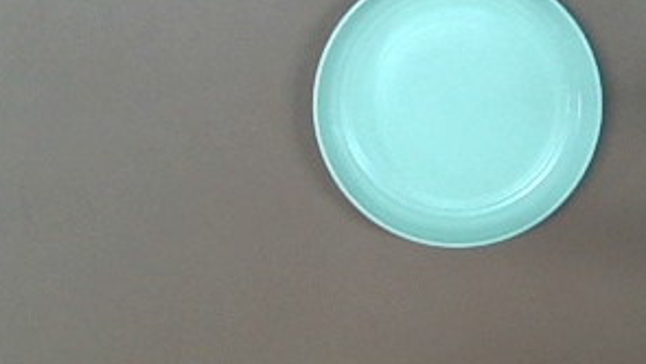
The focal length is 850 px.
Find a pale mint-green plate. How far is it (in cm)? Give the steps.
Position in the image: (456, 95)
Opposite edges: (314, 105), (601, 105)
Apparent size = 601 - 314 = 287 px
True size ≈ 19.9 cm
Depth = focal length * true size / apparent size = 850 * 19.9 / 287 = 58.9 cm
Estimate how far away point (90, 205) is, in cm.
64.1
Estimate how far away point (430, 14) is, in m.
0.59
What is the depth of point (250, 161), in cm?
62.8
